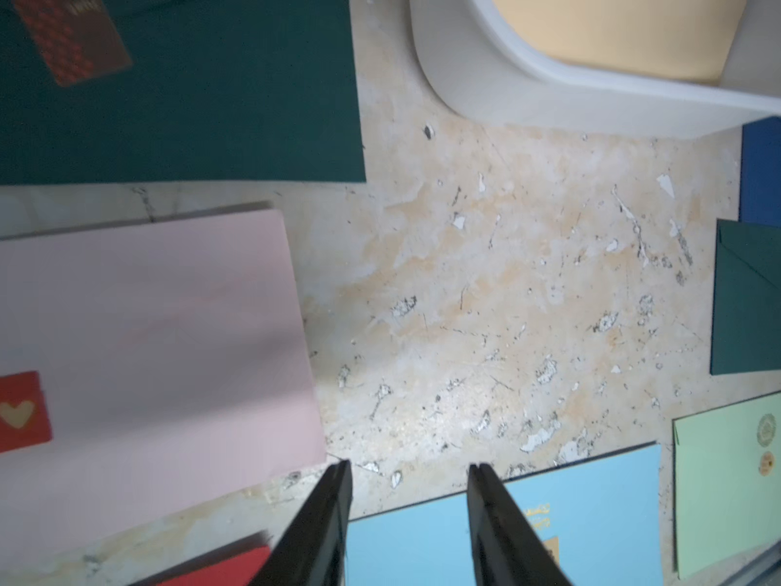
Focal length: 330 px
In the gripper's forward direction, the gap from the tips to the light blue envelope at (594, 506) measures 3 inches.
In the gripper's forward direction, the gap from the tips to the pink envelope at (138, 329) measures 2 inches.
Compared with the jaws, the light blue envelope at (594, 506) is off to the right.
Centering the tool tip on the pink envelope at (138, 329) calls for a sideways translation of 4 inches to the left.
